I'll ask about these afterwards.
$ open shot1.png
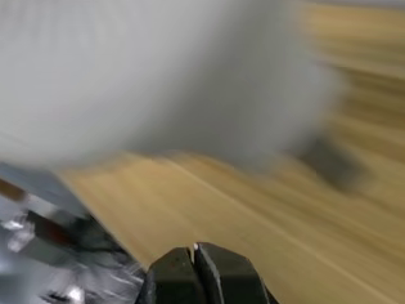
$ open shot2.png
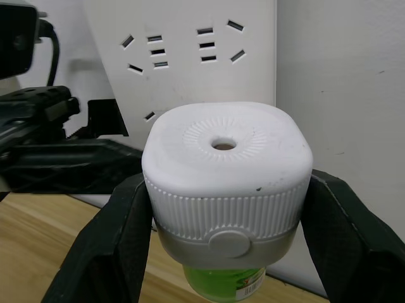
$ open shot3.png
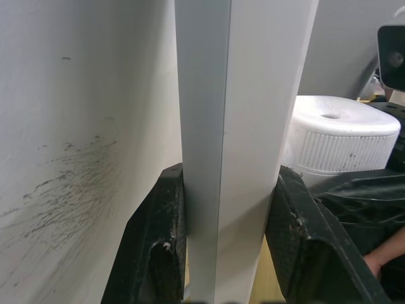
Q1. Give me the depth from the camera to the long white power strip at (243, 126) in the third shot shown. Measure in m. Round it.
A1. about 0.06 meters

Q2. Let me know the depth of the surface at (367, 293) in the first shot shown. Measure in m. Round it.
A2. about 0.32 meters

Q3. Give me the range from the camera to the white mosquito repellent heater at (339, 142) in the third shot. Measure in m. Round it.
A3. about 0.10 meters

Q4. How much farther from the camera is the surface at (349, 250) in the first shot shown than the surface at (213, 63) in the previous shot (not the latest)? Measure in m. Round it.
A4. 0.23 meters

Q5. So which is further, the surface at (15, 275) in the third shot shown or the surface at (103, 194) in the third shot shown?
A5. the surface at (103, 194) in the third shot shown

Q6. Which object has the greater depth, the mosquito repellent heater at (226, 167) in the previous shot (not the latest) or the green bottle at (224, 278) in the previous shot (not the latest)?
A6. the green bottle

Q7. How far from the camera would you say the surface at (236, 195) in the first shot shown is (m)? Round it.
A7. about 0.43 meters

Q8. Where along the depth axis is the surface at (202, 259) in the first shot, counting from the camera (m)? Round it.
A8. about 0.08 meters

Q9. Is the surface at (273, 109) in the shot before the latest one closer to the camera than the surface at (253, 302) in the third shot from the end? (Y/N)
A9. N

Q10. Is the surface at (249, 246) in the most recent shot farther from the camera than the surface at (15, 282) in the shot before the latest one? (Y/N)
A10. N

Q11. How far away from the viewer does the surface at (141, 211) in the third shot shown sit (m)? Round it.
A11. about 0.07 meters

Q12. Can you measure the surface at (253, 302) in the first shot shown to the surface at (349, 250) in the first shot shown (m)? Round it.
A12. about 0.29 meters

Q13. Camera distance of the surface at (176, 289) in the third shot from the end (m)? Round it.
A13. about 0.07 meters

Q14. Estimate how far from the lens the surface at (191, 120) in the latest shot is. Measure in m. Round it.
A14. about 0.06 meters

